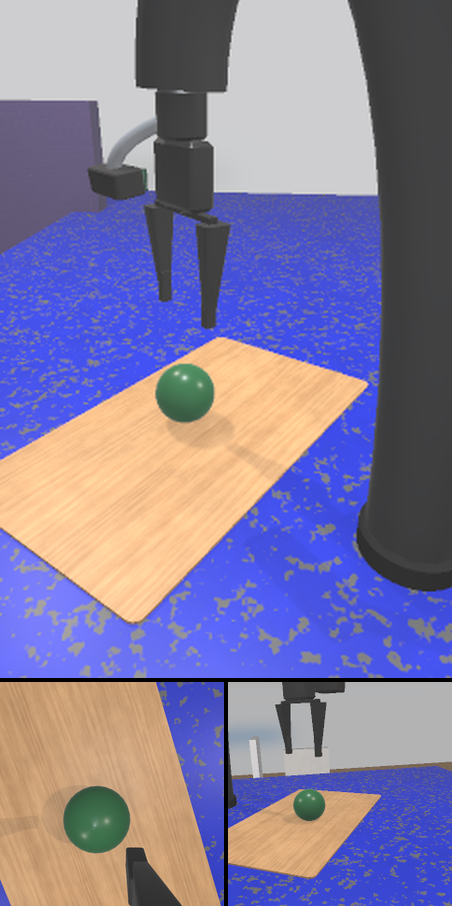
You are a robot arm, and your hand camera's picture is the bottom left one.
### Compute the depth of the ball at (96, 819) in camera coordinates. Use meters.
0.192 metres

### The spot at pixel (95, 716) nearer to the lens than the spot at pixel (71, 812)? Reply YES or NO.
NO

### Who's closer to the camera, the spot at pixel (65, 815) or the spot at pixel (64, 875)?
the spot at pixel (65, 815)

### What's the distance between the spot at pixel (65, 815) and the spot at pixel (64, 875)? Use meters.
0.098 metres

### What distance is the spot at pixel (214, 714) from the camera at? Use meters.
0.245 metres

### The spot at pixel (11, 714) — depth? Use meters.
0.247 metres

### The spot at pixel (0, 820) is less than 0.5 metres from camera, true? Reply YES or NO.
YES

